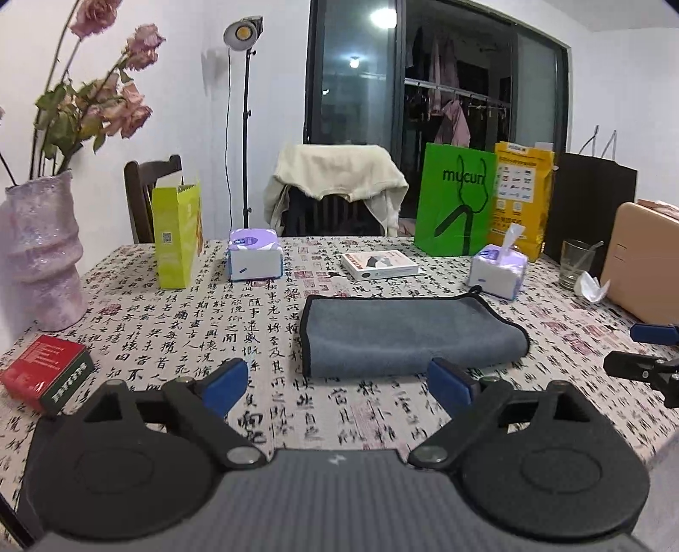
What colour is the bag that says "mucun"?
Green

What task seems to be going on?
Folding a grey cloth

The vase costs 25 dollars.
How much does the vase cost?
25 dollars

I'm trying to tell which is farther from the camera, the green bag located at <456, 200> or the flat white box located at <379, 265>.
the green bag

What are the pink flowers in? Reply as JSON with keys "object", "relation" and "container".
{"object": "pink flowers", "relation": "in", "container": "vase"}

